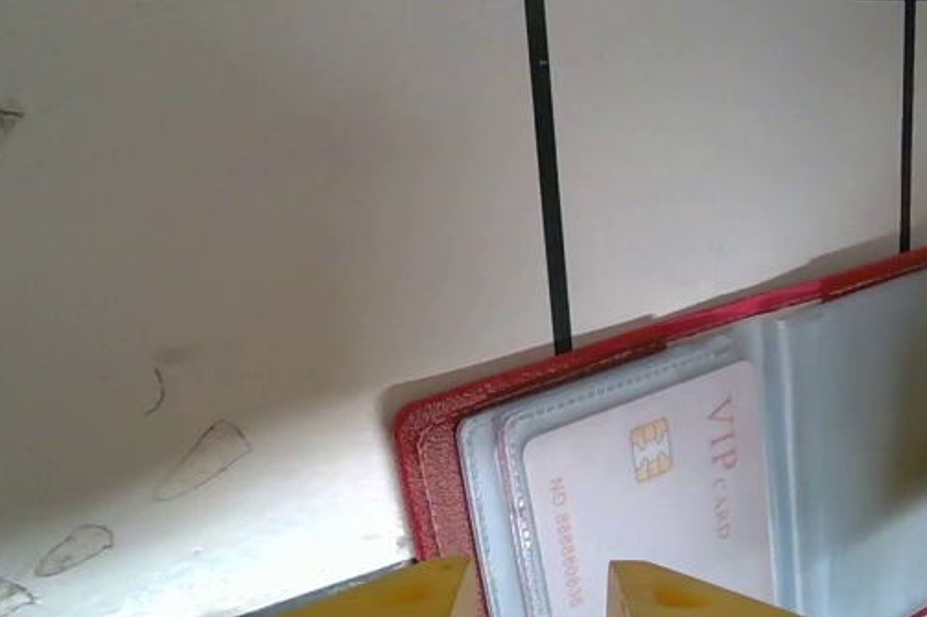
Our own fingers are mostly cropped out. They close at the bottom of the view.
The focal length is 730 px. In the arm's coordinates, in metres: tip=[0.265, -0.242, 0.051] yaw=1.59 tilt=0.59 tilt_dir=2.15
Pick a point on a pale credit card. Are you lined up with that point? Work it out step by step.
Pale credit card: pixel (655, 479)
Going straight down, the gripper lands at: (430, 493)
Gap right in the image ≈ 0.047 m
Gap up in the image ≈ -0.005 m
Image right, in the arm's axes = (cos(yaw), sin(yaw)) = (cos(1.59), sin(1.59)) = (-0.019, 1.000)
Image up, in the arm's axes = (-sin(yaw), cos(yaw)) = (-1.000, -0.019)
Move = gap right × image right + gap up × image up = 0.047 × (-0.019, 1.000) + (-0.005) × (-1.000, -0.019) = (0.004, 0.047) m
New position = tip + move = (0.265, -0.242) + (0.004, 0.047) = (0.269, -0.195) m
Distance to move = √(0.004² + 0.047²) = 0.047 m
Lined up (within 0.02 m)? 0.047 ≥ 0.02, so no
